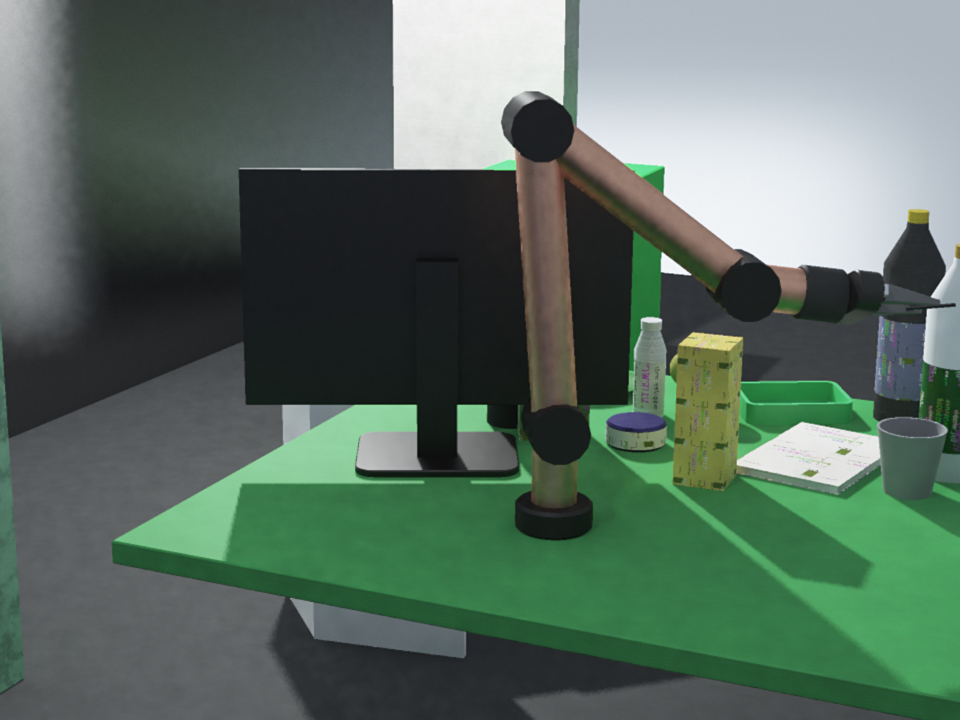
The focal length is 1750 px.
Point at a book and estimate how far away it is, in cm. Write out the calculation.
Location: (814, 458)
Edges: (759, 447), (874, 468)
Apparent size = sqrt((874 - 759)**2 + (468 - 447)**2) = 117 px
Actual size ~ 15.9 cm
Distance from the camera = focal length * actual size / apparent size = 1750 * 15.9 / 117 = 237.8 cm
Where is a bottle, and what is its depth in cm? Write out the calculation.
Location: (650, 369)
Edges: (648, 412), (651, 318)
Apparent size = sqrt((651 - 648)**2 + (412 - 318)**2) = 94 px
Actual size ~ 14.0 cm
Distance from the camera = focal length * actual size / apparent size = 1750 * 14.0 / 94 = 260.6 cm
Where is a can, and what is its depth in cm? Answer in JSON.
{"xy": [636, 432], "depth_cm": 240.9}
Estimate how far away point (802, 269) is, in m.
2.086
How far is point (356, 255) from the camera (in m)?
2.314
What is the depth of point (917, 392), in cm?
252.8
